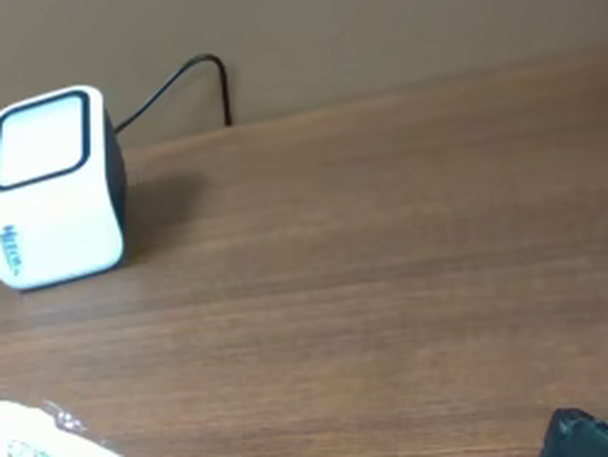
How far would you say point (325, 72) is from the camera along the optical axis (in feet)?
2.025

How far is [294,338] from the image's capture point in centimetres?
40.6

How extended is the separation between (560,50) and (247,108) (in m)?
0.233

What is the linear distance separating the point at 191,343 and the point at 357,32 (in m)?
0.290

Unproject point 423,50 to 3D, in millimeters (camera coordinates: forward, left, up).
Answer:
(607, -87, 134)

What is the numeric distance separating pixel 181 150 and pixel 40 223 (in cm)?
17.3

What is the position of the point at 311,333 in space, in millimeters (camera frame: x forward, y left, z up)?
(407, -2, -51)

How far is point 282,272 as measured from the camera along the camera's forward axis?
1.498ft

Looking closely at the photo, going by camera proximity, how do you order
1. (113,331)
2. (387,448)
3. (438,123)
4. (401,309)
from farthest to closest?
1. (438,123)
2. (113,331)
3. (401,309)
4. (387,448)

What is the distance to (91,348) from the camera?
434mm

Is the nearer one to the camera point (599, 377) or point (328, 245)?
point (599, 377)

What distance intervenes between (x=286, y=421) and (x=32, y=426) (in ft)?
0.452

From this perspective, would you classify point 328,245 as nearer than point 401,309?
No

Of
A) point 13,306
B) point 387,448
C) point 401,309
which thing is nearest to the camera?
point 387,448

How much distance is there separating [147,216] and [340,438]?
25.3 centimetres

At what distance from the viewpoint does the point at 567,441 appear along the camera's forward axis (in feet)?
0.321

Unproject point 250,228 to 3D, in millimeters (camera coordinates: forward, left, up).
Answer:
(502, 35, 0)

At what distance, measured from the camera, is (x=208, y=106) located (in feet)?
2.079

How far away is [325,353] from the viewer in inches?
15.48

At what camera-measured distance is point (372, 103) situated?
2.007 feet

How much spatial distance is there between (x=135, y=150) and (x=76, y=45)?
0.327 feet

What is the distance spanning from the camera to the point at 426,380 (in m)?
0.367

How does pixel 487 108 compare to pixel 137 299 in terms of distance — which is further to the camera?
pixel 487 108
